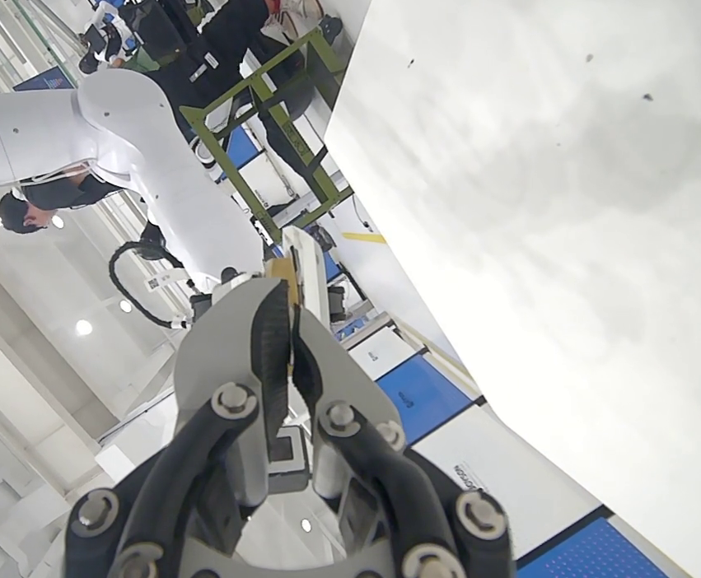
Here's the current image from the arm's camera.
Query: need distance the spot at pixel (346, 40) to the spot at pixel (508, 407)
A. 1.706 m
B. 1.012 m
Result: A. 1.706 m
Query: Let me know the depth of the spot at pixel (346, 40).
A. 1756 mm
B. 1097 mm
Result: A. 1756 mm
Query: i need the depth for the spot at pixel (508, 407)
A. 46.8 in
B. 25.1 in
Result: B. 25.1 in
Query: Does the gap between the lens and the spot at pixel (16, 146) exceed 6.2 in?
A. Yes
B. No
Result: A. Yes
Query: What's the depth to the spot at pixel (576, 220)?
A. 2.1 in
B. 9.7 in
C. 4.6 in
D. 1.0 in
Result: B. 9.7 in
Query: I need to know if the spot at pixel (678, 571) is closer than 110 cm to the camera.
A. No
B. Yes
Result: A. No
